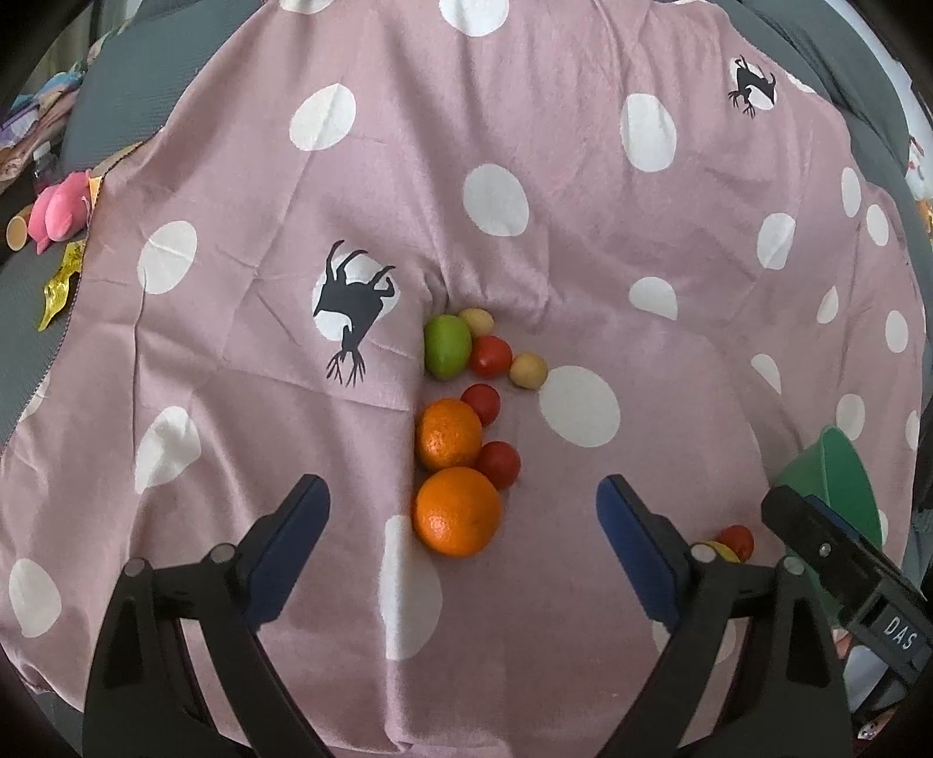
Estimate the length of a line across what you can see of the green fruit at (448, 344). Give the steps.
Real size ~ 4.5 cm
Edges: (448, 314), (448, 380)
Size in pixels = 380 - 314 = 66 px
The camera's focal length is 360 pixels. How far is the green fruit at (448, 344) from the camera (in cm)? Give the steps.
Depth = focal length * real size / size in pixels = 360 * 4.5 / 66 = 24.5 cm
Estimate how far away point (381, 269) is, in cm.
24.6
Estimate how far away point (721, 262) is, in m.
0.300
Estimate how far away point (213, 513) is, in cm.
15.4
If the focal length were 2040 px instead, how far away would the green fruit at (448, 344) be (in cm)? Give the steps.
Depth = focal length * real size / size in pixels = 2040 * 4.5 / 66 = 139.1 cm
